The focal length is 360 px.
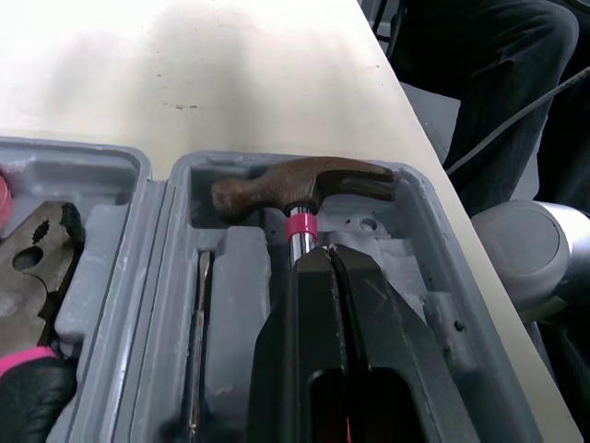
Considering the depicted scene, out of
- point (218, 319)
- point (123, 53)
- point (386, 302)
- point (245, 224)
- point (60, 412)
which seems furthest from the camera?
point (123, 53)

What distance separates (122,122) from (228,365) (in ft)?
0.518

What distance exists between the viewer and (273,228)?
0.492 ft

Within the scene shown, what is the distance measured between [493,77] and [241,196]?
737 mm

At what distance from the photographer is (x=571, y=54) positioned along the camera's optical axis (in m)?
0.652

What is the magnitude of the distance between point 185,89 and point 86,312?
16.7cm

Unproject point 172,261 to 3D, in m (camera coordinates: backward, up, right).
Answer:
(-0.130, -0.014, -0.045)

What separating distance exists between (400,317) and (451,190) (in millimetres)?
166

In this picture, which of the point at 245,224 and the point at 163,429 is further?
the point at 245,224

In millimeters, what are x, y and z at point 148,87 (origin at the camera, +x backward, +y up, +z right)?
(-230, 86, -96)

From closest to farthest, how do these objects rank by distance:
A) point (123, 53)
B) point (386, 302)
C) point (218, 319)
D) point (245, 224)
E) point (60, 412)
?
point (386, 302), point (60, 412), point (218, 319), point (245, 224), point (123, 53)

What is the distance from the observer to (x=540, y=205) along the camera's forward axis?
281mm

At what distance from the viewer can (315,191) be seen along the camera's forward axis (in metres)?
0.143

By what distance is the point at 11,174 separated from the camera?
0.148 m

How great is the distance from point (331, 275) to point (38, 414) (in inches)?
3.37

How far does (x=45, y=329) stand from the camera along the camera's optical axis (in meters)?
0.108

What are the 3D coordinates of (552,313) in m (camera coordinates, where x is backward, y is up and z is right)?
(-0.278, -0.070, 0.195)

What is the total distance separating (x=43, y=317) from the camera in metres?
0.111

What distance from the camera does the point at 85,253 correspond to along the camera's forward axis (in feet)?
0.417

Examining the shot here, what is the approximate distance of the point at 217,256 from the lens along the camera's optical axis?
0.450ft

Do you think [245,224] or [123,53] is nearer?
[245,224]

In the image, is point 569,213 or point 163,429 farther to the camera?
point 569,213

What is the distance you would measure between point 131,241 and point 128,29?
8.73 inches
